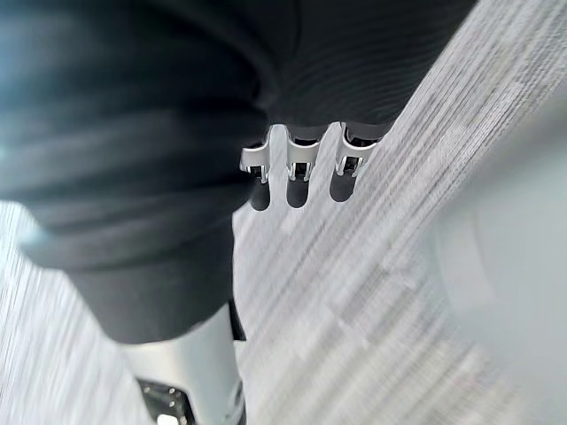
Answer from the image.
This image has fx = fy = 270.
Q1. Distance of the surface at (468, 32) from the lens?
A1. 49.7 cm

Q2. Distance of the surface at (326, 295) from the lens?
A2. 66.7 cm

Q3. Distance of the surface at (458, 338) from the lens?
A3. 53.2 cm

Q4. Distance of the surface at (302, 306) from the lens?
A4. 70.1 cm

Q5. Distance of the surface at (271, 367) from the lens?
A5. 75.9 cm

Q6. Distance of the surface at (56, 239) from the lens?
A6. 4.5 cm

